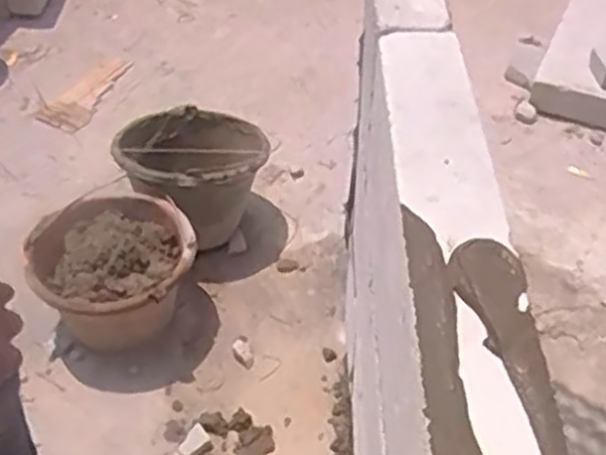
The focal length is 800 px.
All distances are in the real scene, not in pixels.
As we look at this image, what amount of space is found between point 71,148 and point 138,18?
48.8 centimetres

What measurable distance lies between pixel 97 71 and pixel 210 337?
0.790m

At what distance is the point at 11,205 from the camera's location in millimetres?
1451

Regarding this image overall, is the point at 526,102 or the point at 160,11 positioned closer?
the point at 526,102

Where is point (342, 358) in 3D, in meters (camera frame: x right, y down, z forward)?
(0.060, 0.197, 1.211)

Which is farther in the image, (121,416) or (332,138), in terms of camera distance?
(332,138)

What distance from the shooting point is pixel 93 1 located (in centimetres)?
190.3

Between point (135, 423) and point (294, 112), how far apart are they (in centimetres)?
77.2

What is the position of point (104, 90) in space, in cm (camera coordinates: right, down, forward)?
(-41.6, -28.7, 168.7)

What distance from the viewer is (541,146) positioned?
1.603 meters

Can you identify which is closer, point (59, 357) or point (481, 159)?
point (481, 159)

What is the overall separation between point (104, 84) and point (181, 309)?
2.166 feet

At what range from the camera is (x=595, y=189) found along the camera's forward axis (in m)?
1.510

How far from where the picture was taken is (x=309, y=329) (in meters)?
1.257

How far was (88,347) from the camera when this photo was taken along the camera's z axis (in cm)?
121.4

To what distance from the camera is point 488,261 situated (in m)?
0.503

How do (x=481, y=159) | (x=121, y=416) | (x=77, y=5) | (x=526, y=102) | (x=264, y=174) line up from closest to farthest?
(x=481, y=159), (x=121, y=416), (x=264, y=174), (x=526, y=102), (x=77, y=5)

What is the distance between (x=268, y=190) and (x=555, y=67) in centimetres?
70.4

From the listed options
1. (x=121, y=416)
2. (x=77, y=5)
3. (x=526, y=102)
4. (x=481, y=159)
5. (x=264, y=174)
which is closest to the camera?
(x=481, y=159)

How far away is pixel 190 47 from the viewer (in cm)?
183.3

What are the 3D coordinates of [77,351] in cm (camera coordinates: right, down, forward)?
(-33.5, 18.4, 121.0)

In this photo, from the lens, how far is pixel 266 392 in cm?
116.4

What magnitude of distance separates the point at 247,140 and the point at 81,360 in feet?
1.419
